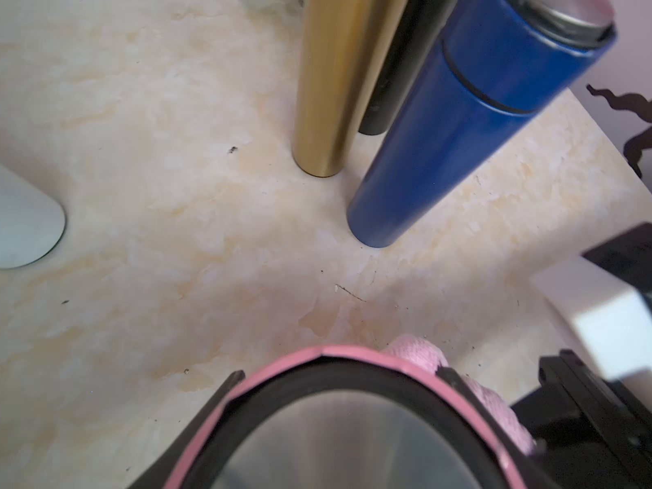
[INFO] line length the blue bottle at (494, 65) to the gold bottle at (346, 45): 9.8cm
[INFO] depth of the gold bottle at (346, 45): 17.4cm
